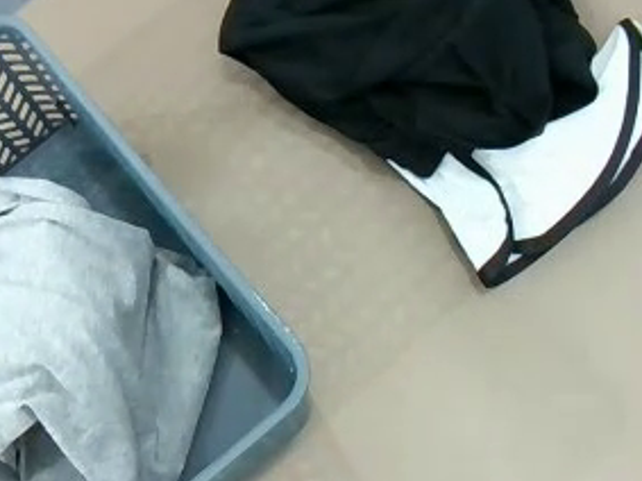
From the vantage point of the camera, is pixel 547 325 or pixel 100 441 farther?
pixel 547 325

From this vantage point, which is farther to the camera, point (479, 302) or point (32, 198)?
point (479, 302)

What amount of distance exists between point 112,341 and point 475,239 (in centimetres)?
22.5

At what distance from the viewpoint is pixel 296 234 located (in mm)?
537

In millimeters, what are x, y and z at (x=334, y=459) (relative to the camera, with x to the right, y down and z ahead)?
(10, 133, 489)

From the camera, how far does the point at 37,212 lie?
45.9 centimetres

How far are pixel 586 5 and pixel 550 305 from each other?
0.750ft

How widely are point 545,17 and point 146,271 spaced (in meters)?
0.29

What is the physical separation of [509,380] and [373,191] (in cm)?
15.1

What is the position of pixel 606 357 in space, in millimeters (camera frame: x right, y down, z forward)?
(180, 72, 491)

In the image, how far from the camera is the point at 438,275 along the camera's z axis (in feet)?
1.70

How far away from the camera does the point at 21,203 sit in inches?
18.60

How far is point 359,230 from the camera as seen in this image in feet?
1.75

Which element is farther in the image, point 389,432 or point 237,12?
point 237,12

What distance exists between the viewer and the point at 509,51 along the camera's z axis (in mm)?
475

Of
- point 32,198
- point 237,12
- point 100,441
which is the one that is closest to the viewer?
point 100,441

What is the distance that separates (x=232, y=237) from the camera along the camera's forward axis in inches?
21.32

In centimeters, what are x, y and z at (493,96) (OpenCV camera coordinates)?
(10.5, -8.7, 48.7)

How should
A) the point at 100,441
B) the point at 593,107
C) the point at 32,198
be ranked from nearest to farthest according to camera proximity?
1. the point at 100,441
2. the point at 32,198
3. the point at 593,107

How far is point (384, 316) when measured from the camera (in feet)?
1.69

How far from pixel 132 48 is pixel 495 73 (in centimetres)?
27.7

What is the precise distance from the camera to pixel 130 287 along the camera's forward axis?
1.519ft

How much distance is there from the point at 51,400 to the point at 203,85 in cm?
27.5
